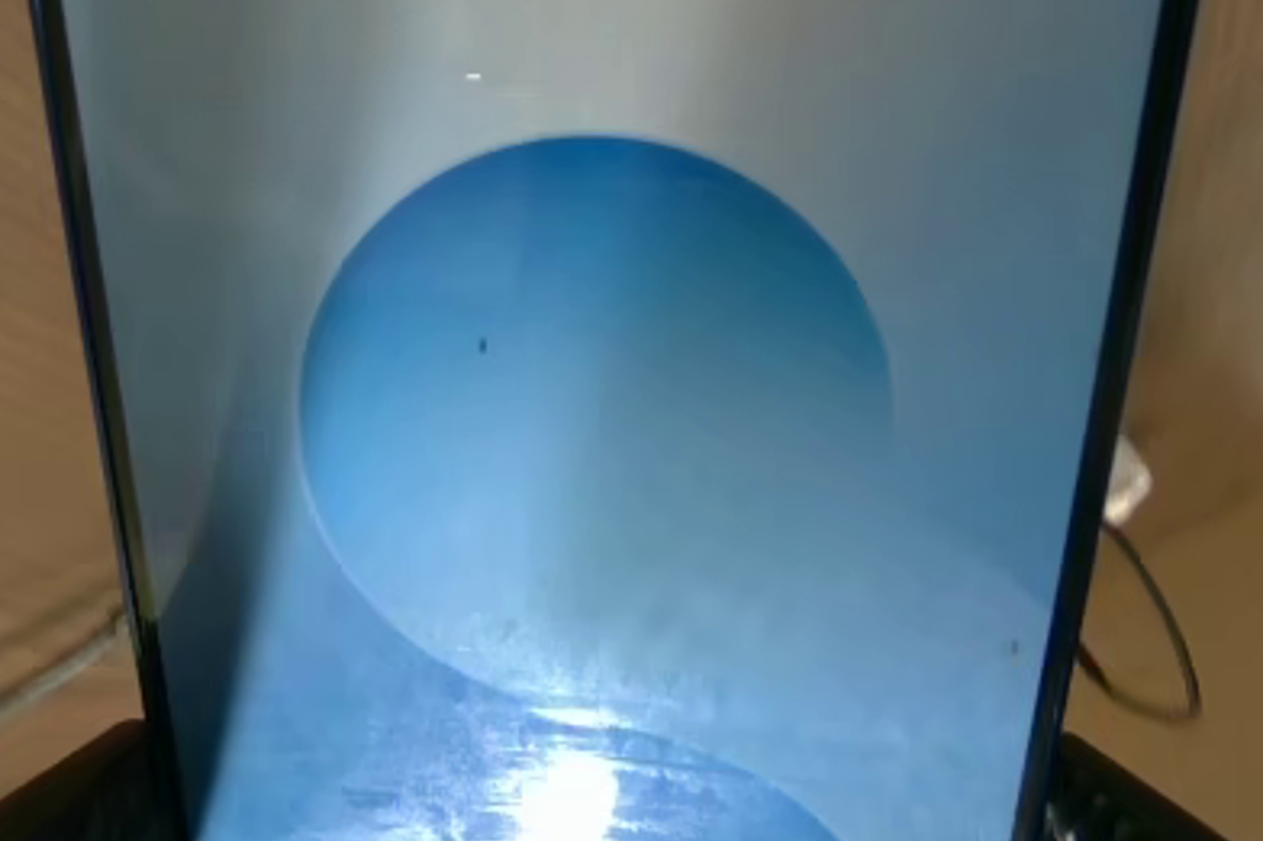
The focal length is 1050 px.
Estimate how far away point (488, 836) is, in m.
0.093
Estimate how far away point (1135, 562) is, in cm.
88.8
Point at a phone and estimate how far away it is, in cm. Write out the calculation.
Pixel: (610, 159)
Edges: (101, 422), (1116, 422)
Size in the image = 1116 - 101 = 1015 px
Real size ≈ 7.8 cm
Distance from the camera = focal length · real size / size in the image = 1050 · 7.8 / 1015 = 8.1 cm
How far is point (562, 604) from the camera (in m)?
0.085
